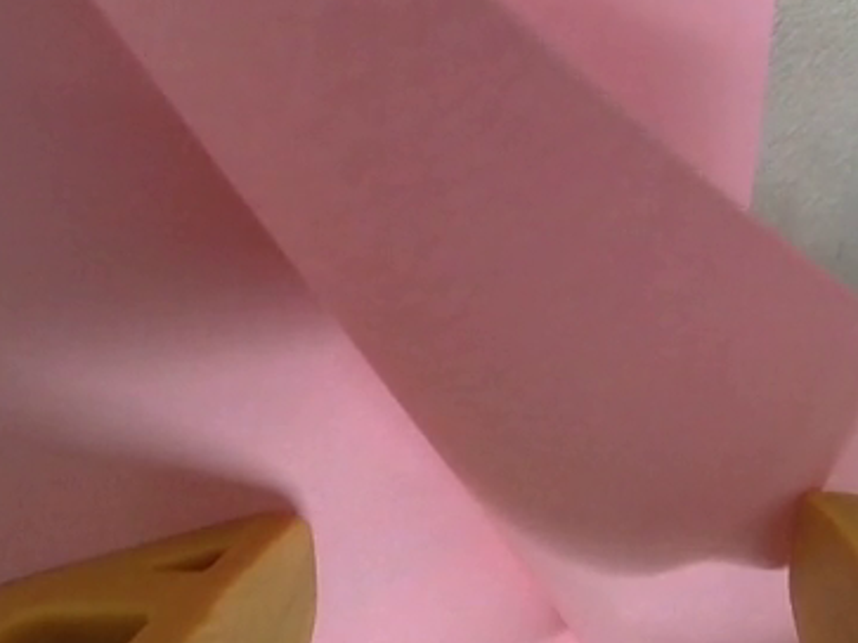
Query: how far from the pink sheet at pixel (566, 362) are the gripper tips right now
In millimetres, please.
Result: 25 mm
